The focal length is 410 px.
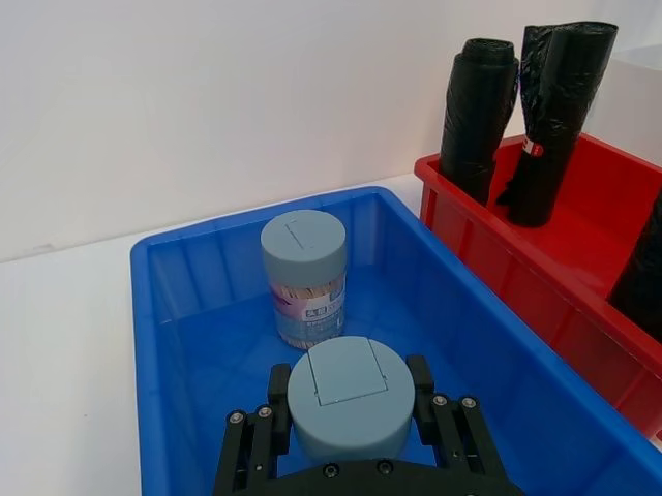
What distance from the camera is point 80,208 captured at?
1.126ft

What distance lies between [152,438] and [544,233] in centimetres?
35.4

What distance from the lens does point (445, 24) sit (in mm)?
377

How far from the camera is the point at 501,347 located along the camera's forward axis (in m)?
0.209

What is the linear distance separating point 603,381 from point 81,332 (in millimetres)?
335

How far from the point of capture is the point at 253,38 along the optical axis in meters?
0.321

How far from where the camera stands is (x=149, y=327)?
0.205m

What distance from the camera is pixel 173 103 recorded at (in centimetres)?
32.5

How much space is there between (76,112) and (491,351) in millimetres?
329

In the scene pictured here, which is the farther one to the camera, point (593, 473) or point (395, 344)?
point (395, 344)

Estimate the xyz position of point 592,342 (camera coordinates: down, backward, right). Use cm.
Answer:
(5.5, -22.2, 14.2)

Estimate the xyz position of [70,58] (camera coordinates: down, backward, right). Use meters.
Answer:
(-0.128, -0.281, -0.183)

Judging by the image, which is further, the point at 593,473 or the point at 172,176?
the point at 172,176

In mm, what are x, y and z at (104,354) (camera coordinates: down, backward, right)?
(76, -273, -154)

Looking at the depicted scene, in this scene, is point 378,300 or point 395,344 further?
point 378,300

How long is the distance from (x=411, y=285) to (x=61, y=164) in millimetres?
285

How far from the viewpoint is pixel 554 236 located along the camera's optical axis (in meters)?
0.373

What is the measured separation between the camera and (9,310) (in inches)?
11.81

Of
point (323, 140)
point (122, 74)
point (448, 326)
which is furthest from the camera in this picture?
point (323, 140)

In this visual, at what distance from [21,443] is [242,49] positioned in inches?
11.89

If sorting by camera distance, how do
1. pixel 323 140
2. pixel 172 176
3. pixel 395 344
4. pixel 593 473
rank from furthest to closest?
pixel 323 140 > pixel 172 176 > pixel 395 344 > pixel 593 473

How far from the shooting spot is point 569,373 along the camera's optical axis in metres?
0.177

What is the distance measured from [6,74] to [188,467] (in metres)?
0.280
